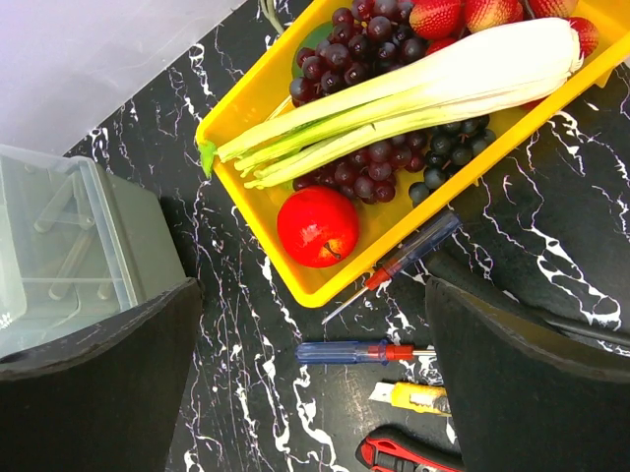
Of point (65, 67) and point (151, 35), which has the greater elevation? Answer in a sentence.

Point (65, 67) is higher.

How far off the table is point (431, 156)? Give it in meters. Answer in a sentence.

Its height is 0.041 metres.

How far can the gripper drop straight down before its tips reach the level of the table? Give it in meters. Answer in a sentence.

The tips are 0.239 metres up.

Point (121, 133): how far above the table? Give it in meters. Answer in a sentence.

It's 0.000 metres up.

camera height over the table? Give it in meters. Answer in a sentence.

It's 0.374 metres up.

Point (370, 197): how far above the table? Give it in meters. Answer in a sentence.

It's 0.035 metres up.

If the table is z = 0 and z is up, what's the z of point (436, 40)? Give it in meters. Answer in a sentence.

It's 0.078 metres up.

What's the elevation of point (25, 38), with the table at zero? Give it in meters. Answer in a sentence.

Its height is 0.146 metres.

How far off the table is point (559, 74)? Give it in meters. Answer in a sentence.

It's 0.076 metres up.

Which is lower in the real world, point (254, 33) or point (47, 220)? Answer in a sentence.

Point (254, 33) is lower.

